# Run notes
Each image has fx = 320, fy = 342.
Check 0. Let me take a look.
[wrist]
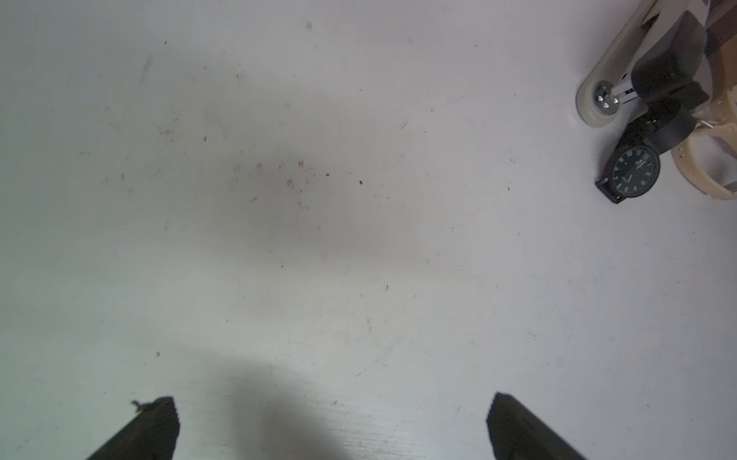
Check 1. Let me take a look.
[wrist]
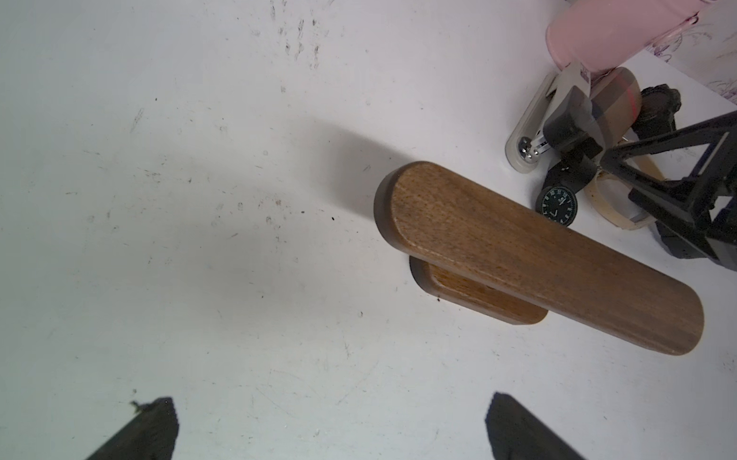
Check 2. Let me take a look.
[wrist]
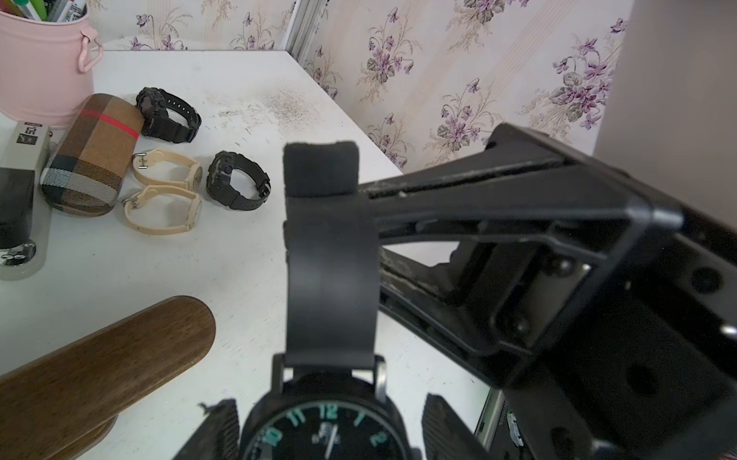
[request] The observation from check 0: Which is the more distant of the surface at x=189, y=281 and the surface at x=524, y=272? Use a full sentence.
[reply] Between the surface at x=189, y=281 and the surface at x=524, y=272, the one lying at greater depth is the surface at x=524, y=272.
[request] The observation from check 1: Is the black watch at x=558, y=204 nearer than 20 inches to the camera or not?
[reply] yes
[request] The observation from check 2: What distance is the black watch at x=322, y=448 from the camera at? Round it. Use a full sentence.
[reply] The picture puts the black watch at x=322, y=448 at a depth of 3 inches.
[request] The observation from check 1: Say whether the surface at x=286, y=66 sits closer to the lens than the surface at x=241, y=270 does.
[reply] no
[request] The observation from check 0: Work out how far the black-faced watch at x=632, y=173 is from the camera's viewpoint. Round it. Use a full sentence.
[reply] The camera is separated from the black-faced watch at x=632, y=173 by 11 inches.
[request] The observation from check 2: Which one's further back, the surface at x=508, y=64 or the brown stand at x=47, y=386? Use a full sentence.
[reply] Depth comparison of the surface at x=508, y=64 and the brown stand at x=47, y=386: the farther is the surface at x=508, y=64.
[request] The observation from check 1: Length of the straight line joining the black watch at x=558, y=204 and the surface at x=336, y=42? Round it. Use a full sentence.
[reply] From the black watch at x=558, y=204 to the surface at x=336, y=42 it is 10 inches.
